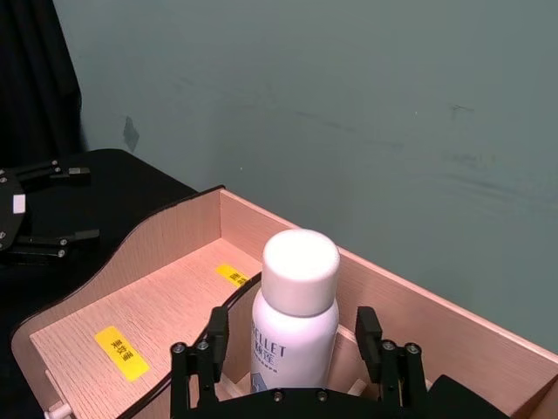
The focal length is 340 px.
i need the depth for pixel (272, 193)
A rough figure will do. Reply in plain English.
Pixel (272, 193) appears at a camera distance of 0.49 metres.
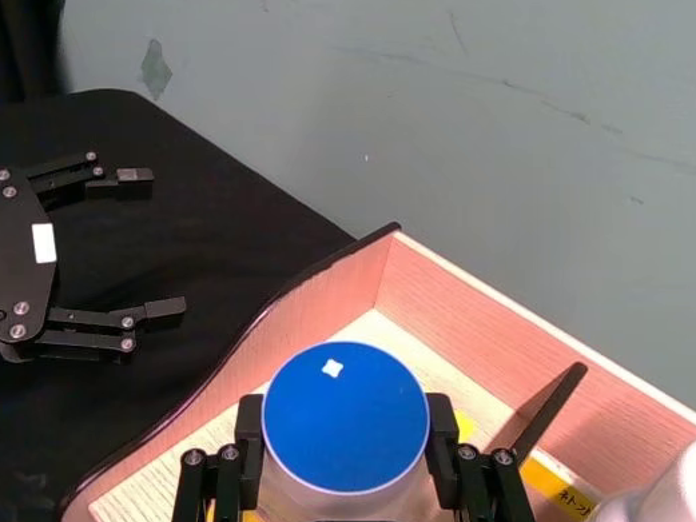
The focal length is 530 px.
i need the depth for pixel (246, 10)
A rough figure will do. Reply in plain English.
Pixel (246, 10) appears at a camera distance of 0.48 metres.
